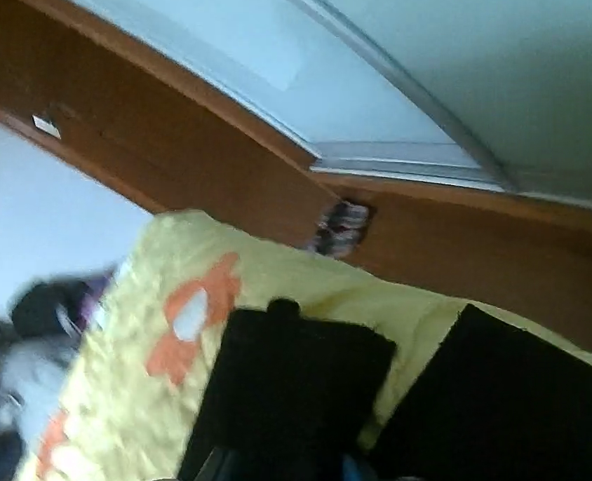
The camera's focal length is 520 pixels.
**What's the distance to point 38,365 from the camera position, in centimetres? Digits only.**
178.6

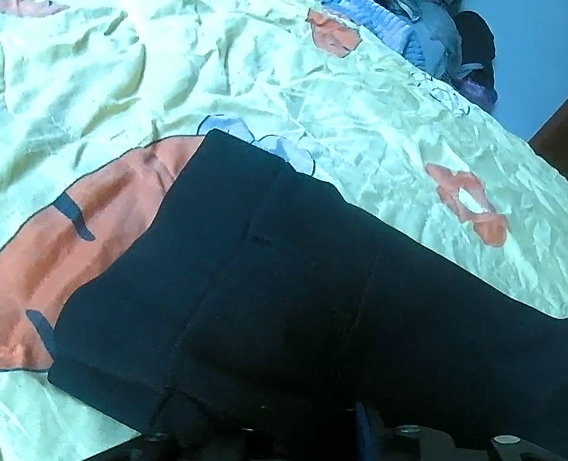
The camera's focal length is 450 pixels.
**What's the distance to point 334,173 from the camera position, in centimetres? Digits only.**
29.3

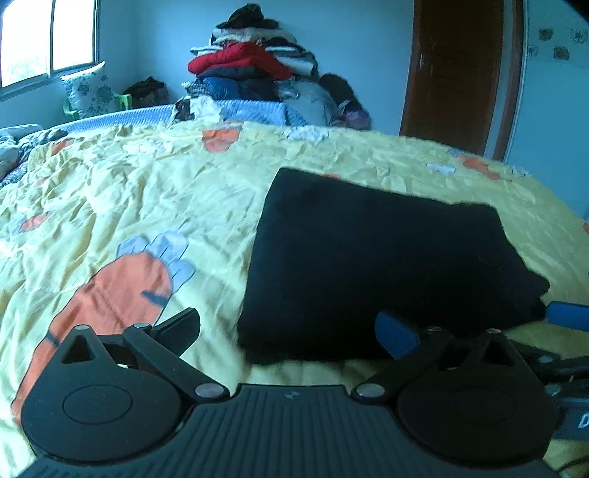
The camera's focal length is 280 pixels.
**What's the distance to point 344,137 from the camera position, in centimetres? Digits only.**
55.7

